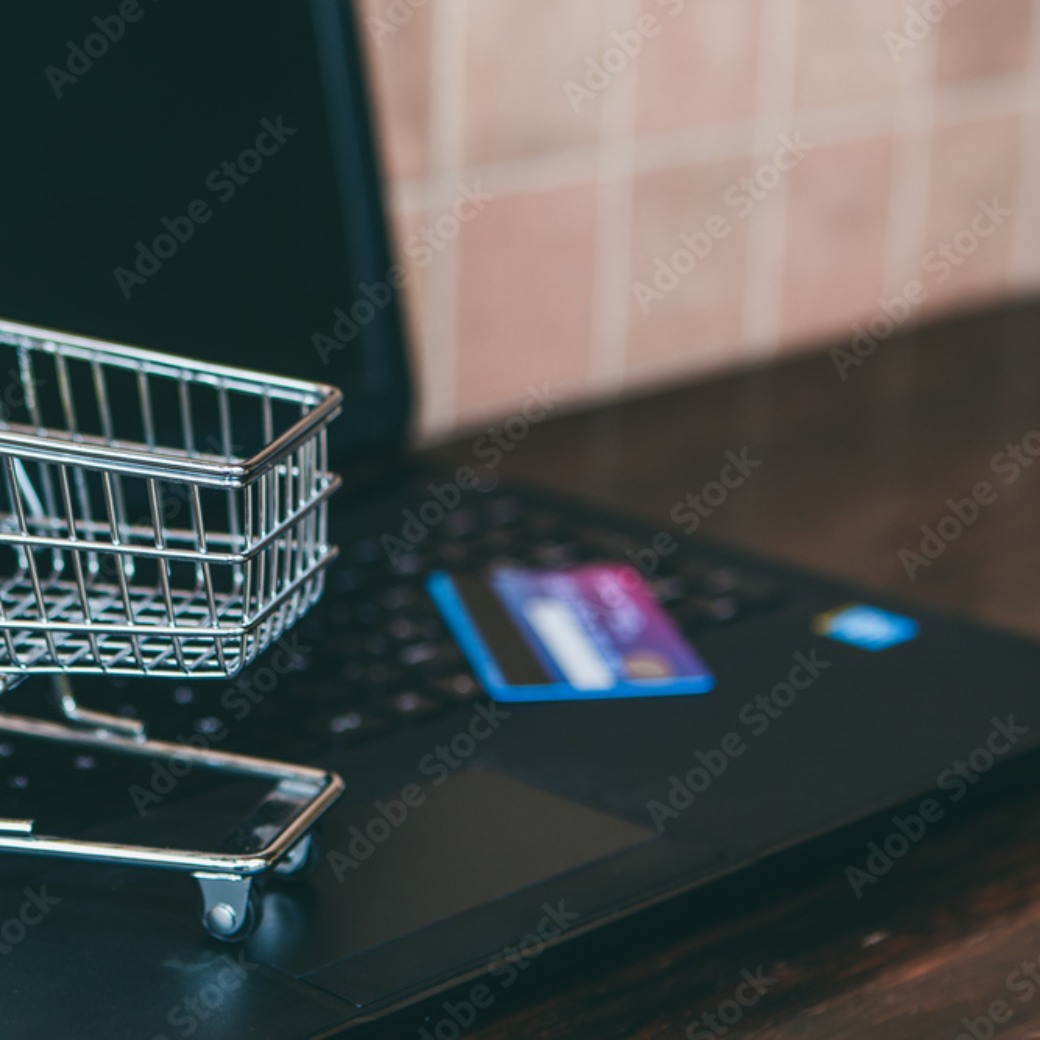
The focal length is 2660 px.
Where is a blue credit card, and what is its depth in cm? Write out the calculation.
Pixel: (568, 635)
Endpoints: (437, 607), (708, 669)
Size in the image = sqrt((708 - 437)^2 + (669 - 607)^2) = 278 px
Real size ≈ 6.5 cm
Distance from the camera = focal length * real size / size in the image = 2660 * 6.5 / 278 = 62.2 cm
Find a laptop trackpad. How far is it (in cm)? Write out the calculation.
Pixel: (431, 863)
Endpoints: (253, 940), (655, 831)
Size in the image = sqrt((655 - 253)^2 + (940 - 831)^2) = 417 px
Real size ≈ 8.1 cm
Distance from the camera = focal length * real size / size in the image = 2660 * 8.1 / 417 = 51.7 cm
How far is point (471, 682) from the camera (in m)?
0.596
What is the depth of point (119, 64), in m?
0.653
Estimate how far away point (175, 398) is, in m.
0.671
